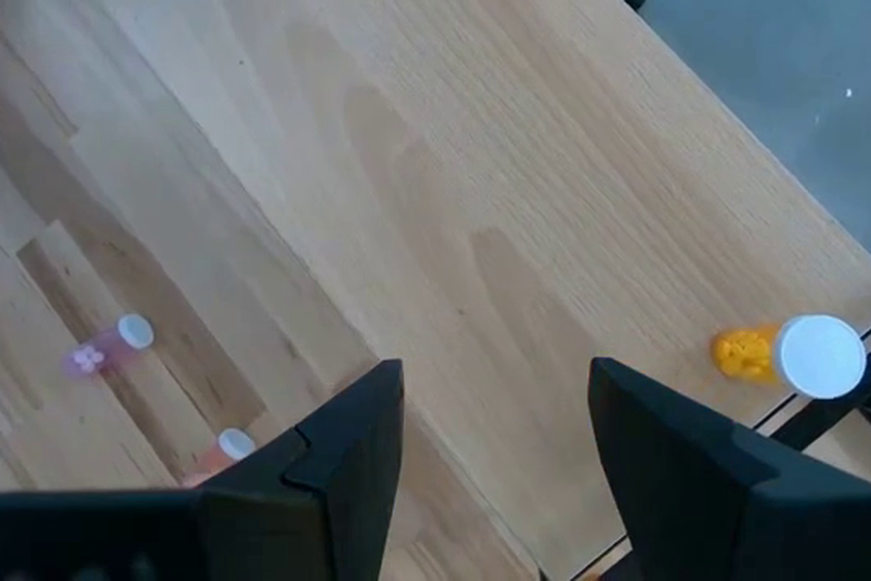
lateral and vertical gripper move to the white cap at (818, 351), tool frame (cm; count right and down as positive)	(10.5, 2.1)
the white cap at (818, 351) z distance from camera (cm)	16.6
